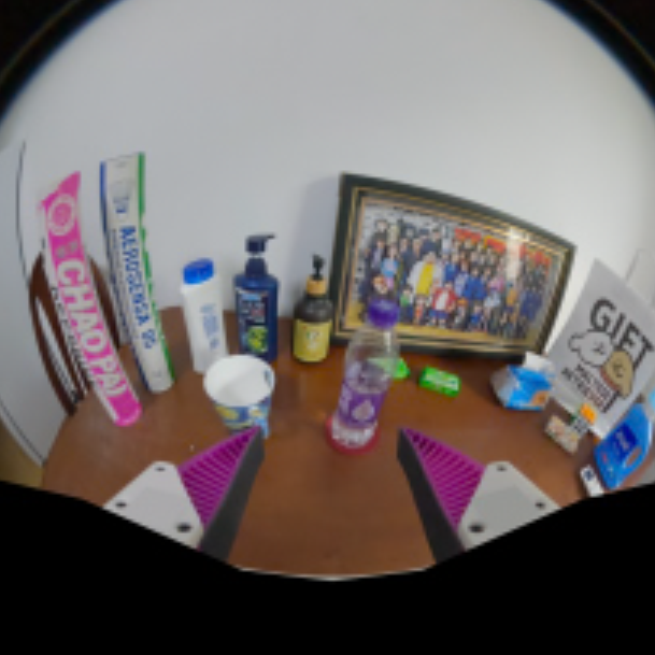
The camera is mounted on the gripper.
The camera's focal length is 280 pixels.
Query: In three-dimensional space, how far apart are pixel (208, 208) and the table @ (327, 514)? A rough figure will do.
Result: approx. 0.60 m
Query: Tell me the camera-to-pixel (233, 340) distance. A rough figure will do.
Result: approx. 0.58 m
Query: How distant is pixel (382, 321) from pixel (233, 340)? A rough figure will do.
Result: approx. 0.41 m
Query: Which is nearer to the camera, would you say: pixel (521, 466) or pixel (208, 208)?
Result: pixel (521, 466)
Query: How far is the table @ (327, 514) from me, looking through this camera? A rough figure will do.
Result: approx. 0.31 m
